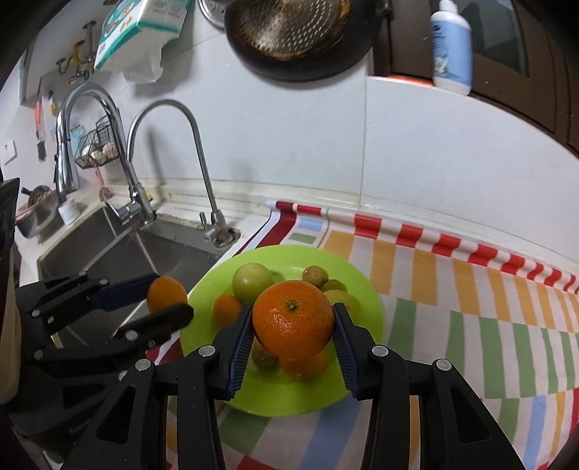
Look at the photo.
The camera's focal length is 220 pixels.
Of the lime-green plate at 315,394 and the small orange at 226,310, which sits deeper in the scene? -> My answer is the small orange.
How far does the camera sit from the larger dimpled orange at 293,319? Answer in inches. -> The depth is 3.7 in.
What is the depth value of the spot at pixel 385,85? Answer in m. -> Somewhere near 0.211 m.
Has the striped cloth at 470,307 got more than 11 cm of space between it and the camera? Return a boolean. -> True
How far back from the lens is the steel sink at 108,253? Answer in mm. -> It's roughly 399 mm from the lens.
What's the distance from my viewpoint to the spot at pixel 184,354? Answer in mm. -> Close to 182 mm.
